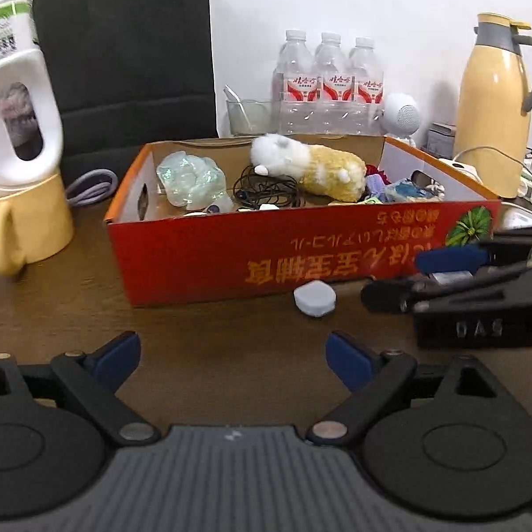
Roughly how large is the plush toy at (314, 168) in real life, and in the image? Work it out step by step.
Actual size ≈ 13.0 cm
Edges: (250, 150), (365, 182)
Apparent size = √((365 - 250)² + (182 - 150)²) = 119 px
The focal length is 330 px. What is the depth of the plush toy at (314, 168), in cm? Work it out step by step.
Depth = focal length × actual size / apparent size = 330 × 13.0 / 119 = 36.1 cm
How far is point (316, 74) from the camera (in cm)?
45.8
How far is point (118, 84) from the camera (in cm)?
37.4
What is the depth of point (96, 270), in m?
0.277
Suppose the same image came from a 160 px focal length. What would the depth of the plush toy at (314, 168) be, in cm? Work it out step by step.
Depth = focal length × actual size / apparent size = 160 × 13.0 / 119 = 17.5 cm
